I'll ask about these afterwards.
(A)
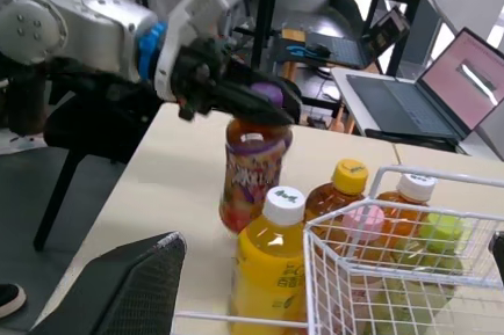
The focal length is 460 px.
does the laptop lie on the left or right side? Right
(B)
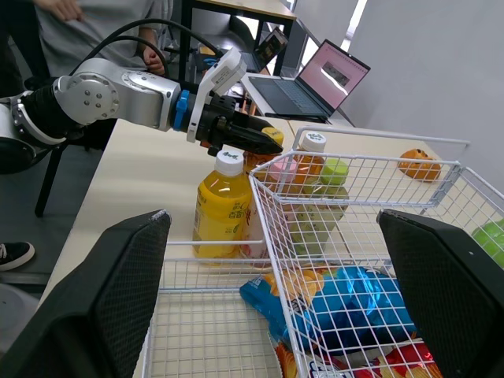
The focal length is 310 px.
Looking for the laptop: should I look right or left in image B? Right
